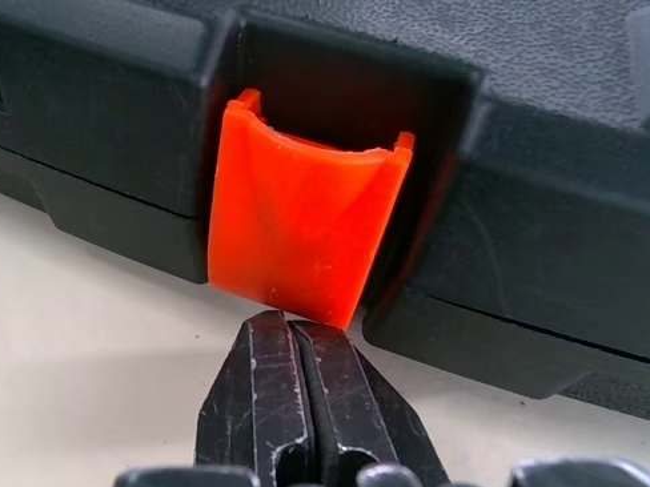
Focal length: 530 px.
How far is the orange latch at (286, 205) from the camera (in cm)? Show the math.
True size ≈ 2.5 cm
Endpoints: (215, 185), (383, 233)
Size in the image = √((383 − 215)² + (233 − 185)²) = 175 px
Distance = focal length × true size / size in the image = 530 × 2.5 / 175 = 7.6 cm
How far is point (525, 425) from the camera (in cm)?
10.2
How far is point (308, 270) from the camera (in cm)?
8.0
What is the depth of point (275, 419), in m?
0.06
